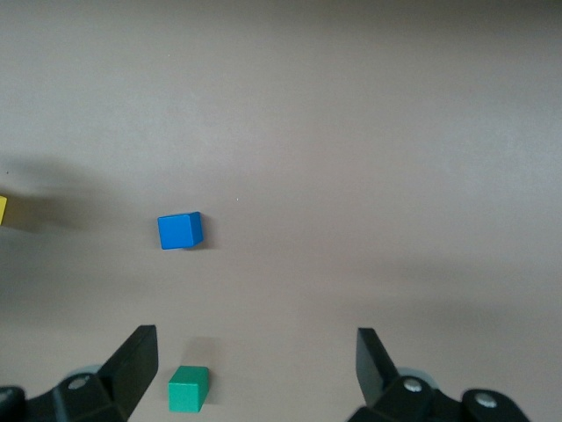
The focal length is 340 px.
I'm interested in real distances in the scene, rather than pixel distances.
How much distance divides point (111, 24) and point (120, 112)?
138mm

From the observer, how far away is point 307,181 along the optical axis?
533 millimetres

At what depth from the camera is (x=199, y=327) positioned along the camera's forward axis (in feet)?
1.85

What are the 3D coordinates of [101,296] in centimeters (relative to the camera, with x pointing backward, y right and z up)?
(-57.0, -30.7, -14.2)

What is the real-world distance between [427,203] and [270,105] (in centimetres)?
28.7

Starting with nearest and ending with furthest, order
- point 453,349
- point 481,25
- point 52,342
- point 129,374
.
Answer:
point 129,374 < point 481,25 < point 453,349 < point 52,342

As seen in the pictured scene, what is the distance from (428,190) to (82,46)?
0.59 meters

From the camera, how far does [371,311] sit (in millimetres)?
544

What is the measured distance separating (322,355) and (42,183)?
21.40 inches

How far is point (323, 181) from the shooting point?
1.742 feet

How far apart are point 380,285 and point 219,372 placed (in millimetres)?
305

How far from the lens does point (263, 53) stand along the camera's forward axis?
0.52 metres

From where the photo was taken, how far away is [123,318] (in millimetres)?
571

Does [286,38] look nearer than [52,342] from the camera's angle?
Yes

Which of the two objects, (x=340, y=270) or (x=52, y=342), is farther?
(x=52, y=342)

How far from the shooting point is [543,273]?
52.3 centimetres

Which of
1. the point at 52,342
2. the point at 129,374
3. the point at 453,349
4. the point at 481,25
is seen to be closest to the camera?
the point at 129,374

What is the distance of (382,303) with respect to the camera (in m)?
0.54

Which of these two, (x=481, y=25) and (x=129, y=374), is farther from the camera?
(x=481, y=25)

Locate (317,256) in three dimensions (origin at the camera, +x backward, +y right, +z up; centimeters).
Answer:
(-54.2, 5.4, -7.0)

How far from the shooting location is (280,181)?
535 millimetres

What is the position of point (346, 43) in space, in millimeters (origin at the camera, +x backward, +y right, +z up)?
(-512, 96, 255)

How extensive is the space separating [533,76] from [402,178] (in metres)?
0.24
